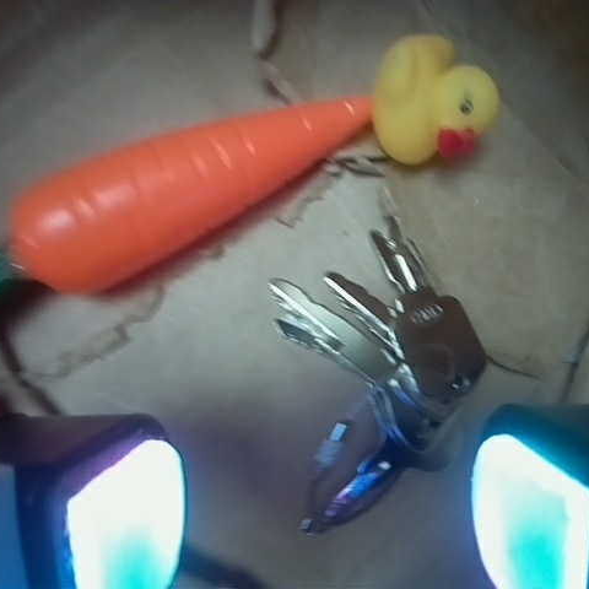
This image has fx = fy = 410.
In the picture, would the orange carrot be moved right or left to get to the silver keys?
Answer: right
In the camera view, which way is the yellow rubber duck from the orange carrot: left or right?
Answer: right
To bring the silver keys over to the orange carrot, does the robot need to move it down or up in the image?
Answer: up
If the robot picked up the orange carrot, which way would it have to carry it in the image to reach the yellow rubber duck, down or up?
Answer: up
With the gripper camera view in mind, would the orange carrot be wider than 0.5 inches?
Answer: yes
